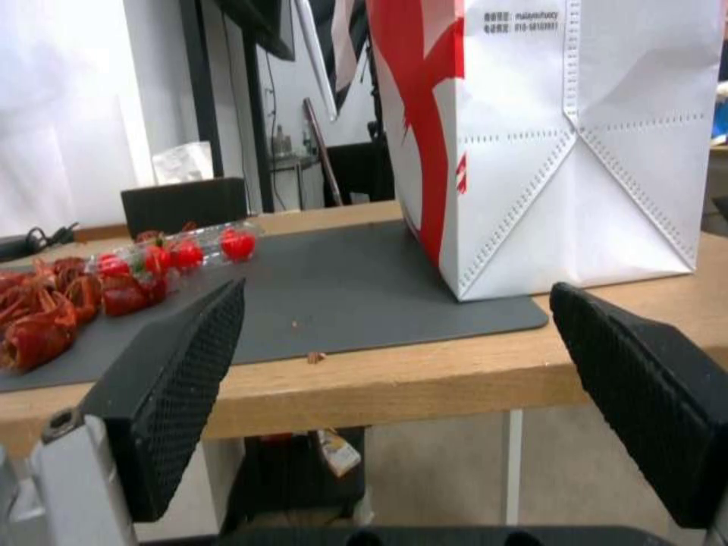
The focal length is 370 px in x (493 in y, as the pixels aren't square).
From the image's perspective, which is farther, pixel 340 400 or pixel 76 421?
pixel 340 400

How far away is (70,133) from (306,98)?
2190 mm

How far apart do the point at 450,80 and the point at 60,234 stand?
916 millimetres

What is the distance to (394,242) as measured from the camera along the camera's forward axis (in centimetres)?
49.2

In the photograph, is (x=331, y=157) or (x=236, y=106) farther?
(x=331, y=157)

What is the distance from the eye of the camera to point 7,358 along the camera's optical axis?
0.27 metres

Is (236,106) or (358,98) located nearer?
(236,106)

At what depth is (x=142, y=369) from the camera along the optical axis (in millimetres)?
78

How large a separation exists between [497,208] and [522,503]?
108.8 centimetres

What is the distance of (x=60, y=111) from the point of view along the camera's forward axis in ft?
2.73

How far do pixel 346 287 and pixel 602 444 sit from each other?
1.37m

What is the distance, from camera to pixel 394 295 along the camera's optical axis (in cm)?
32.5

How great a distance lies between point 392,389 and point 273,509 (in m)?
1.10

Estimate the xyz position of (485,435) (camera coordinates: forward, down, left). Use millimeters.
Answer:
(1445, 473, -473)

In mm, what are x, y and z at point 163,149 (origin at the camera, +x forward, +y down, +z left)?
(904, -234, 501)

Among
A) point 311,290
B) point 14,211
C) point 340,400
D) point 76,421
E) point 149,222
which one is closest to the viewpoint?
point 76,421

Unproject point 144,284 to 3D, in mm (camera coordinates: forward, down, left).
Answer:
(375, 7, 227)

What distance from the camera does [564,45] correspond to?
0.26 m

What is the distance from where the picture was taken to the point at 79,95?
32.39 inches

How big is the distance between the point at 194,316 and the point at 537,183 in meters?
0.26

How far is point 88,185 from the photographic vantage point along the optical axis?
2.739 ft

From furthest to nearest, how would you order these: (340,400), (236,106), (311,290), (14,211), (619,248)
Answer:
(236,106)
(14,211)
(311,290)
(619,248)
(340,400)

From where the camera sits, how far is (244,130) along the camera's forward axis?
1.32 meters
